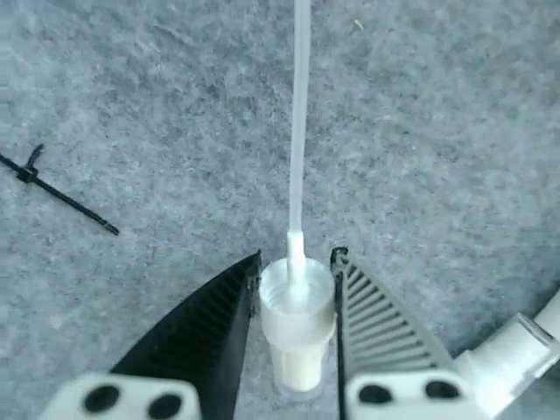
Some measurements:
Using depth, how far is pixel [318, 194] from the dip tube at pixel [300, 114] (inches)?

Around 1.1 in, point to point.

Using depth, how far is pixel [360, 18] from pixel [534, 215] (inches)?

Around 3.6 in, point to point.

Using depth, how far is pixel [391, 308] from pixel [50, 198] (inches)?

Around 4.6 in, point to point.

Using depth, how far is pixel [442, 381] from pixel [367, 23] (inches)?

Around 3.9 in, point to point.

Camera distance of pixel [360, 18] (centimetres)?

Looks like 12.0 cm.

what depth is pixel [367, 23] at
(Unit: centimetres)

The camera is 12.1 cm from pixel [367, 23].

